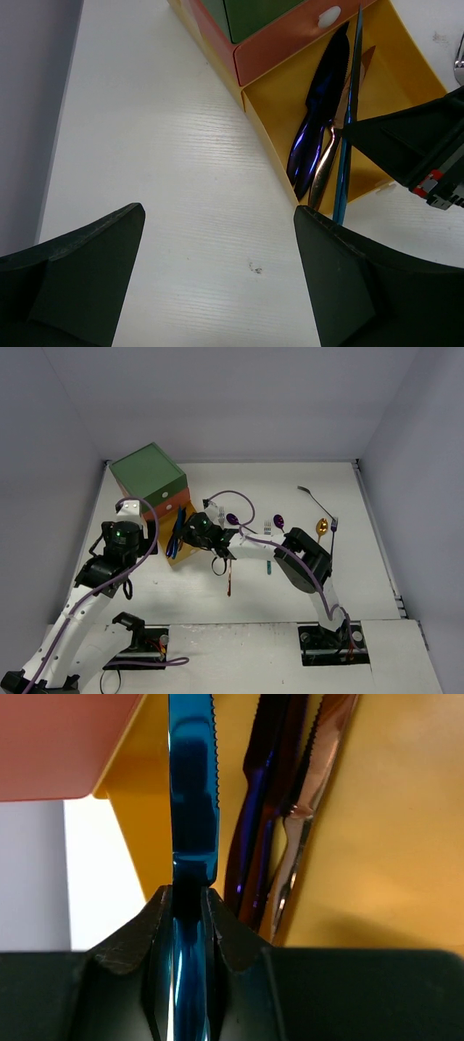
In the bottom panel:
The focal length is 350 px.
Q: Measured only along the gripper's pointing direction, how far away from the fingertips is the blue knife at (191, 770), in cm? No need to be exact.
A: ~3cm
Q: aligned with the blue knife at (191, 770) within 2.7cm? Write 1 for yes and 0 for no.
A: 0
